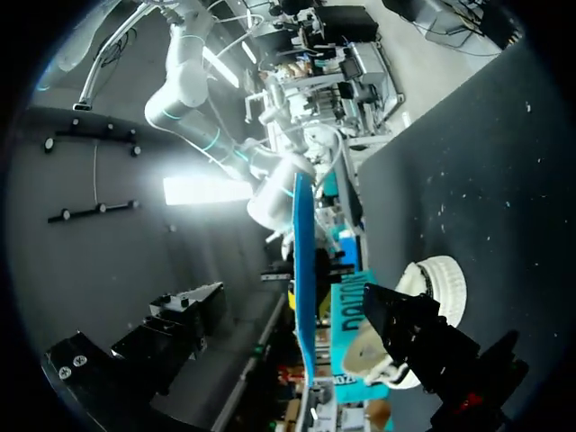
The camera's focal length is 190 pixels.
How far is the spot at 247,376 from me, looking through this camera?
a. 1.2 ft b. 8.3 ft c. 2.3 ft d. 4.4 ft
b. 8.3 ft
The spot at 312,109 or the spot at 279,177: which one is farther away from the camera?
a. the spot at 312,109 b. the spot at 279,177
a. the spot at 312,109
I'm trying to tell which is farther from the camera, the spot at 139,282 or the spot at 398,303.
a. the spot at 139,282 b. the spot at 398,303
a. the spot at 139,282
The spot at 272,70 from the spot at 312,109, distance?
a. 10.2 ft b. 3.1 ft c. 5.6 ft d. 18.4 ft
c. 5.6 ft
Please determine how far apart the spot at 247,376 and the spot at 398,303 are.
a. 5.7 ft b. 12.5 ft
b. 12.5 ft
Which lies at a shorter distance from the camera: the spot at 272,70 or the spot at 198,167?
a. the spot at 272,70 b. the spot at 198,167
a. the spot at 272,70
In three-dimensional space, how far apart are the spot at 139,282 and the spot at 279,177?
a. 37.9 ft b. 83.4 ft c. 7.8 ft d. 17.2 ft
c. 7.8 ft
